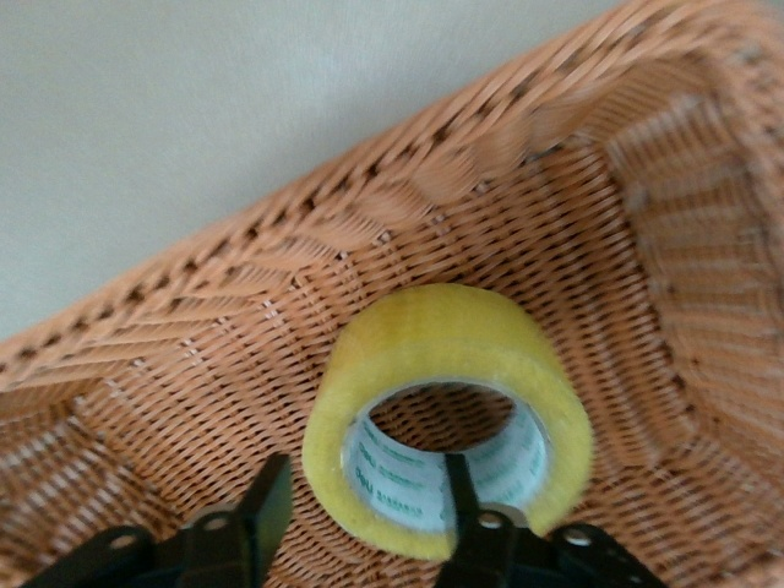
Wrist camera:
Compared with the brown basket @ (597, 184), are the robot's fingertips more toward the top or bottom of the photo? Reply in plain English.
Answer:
The robot's fingertips are nearer the bottom of the photo than the brown basket @ (597, 184).
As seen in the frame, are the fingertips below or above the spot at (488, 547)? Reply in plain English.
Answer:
In the frame, the fingertips are above the spot at (488, 547).
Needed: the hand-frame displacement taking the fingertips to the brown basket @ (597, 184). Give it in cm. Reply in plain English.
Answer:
Move the gripper 9 cm right, 11 cm up and 3 cm forward.
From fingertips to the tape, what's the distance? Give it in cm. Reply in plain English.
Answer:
Roughly 6 cm.
